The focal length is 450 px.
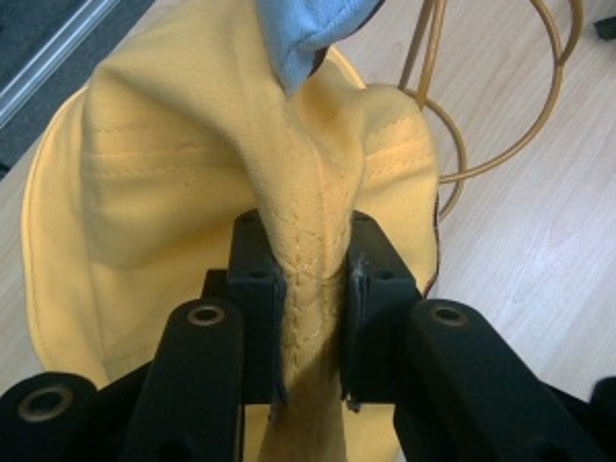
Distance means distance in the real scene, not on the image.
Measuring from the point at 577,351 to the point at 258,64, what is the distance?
1.350 feet

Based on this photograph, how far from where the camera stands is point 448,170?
0.435 metres

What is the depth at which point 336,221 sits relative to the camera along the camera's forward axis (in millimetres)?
89

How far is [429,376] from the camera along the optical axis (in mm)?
67

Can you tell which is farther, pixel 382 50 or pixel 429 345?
pixel 382 50

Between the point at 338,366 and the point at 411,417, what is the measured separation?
19 mm

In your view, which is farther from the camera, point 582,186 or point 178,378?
point 582,186

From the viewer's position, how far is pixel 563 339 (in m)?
0.402

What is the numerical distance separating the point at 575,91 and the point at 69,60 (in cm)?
118.8

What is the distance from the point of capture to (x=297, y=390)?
89mm

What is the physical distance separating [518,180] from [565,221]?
5.4cm

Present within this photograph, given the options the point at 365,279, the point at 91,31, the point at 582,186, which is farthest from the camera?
the point at 91,31

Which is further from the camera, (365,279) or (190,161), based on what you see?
(190,161)

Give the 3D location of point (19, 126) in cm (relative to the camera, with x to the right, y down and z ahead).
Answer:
(-76.5, -27.7, 110.6)

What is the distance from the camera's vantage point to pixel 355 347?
0.083 meters

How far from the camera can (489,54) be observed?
46.1cm

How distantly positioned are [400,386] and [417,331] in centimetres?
1.4

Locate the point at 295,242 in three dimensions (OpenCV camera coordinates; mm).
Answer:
(-3, 2, 86)

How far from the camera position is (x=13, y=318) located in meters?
0.403

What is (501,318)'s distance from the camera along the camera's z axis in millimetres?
406

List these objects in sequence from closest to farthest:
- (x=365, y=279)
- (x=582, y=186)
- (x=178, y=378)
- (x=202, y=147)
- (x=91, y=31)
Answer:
(x=178, y=378) → (x=365, y=279) → (x=202, y=147) → (x=582, y=186) → (x=91, y=31)

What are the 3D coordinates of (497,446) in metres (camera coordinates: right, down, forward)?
(0.020, 0.023, 0.051)
